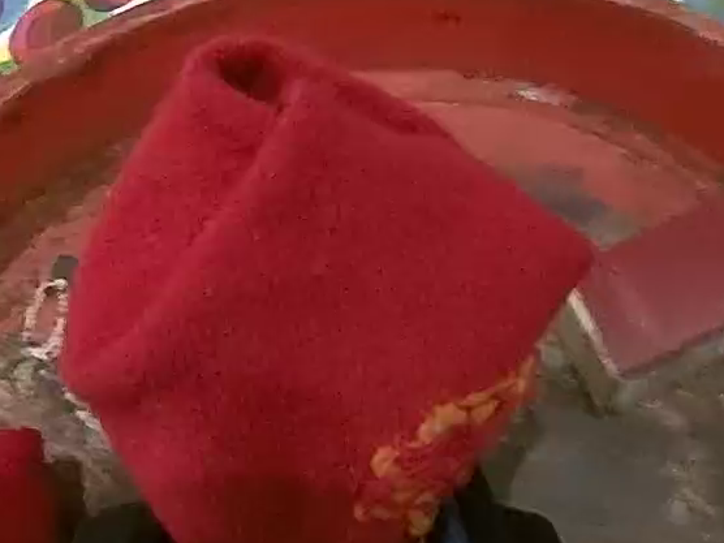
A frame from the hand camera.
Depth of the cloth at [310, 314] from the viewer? It's 7.9 cm away.
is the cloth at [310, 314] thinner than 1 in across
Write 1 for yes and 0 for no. 0
